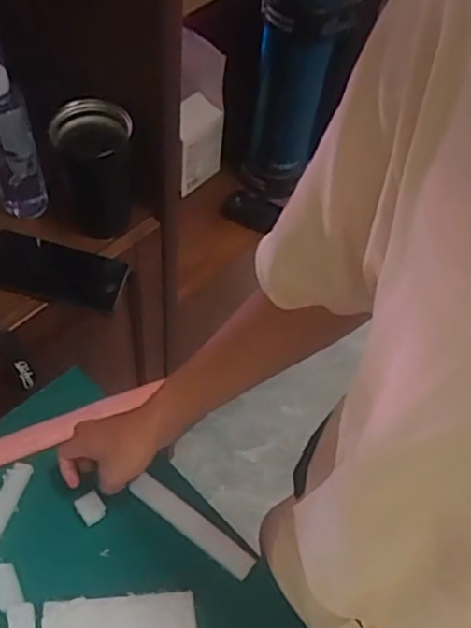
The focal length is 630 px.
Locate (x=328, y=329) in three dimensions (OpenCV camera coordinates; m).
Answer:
(0.073, 0.016, 0.514)

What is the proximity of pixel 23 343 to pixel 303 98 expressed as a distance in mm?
588

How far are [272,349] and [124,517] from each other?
0.267 meters

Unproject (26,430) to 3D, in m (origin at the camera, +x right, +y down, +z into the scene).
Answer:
(-0.236, 0.133, 0.678)

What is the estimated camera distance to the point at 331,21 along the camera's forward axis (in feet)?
3.064

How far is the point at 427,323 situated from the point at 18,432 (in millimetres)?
539

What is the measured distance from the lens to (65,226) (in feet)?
2.540

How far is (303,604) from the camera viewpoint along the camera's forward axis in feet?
1.765

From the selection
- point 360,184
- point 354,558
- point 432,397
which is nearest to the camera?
point 432,397

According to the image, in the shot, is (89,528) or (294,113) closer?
(89,528)

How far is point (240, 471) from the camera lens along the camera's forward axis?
1.494 meters

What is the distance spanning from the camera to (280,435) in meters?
1.539

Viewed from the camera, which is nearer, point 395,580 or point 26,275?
point 395,580

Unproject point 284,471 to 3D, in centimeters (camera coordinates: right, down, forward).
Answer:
(12.0, 39.9, 153.2)

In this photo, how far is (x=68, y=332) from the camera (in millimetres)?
762

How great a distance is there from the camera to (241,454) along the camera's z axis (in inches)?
58.92

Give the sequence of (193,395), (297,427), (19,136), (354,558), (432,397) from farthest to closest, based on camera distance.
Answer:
(297,427) > (19,136) > (193,395) > (354,558) > (432,397)

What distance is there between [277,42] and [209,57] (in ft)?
0.377

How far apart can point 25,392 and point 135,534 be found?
233mm

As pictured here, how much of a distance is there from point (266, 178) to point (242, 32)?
0.223 m

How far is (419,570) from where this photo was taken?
330mm

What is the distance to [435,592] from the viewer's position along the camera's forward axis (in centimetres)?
32.8

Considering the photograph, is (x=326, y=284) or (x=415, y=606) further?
(x=326, y=284)
